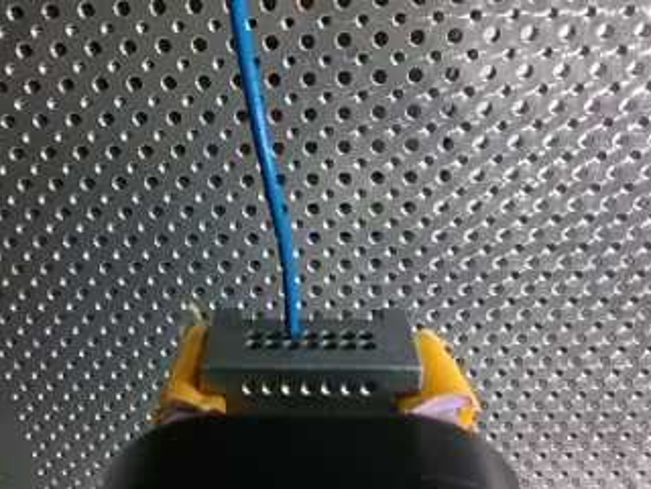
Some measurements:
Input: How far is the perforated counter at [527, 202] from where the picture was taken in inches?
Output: 15.1 inches
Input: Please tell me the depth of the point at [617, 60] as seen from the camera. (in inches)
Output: 13.6 inches
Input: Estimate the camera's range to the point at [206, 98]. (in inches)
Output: 14.0 inches
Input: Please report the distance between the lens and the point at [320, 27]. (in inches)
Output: 13.3 inches
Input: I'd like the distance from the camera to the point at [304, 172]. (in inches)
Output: 14.8 inches
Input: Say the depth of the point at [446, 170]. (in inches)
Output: 14.8 inches
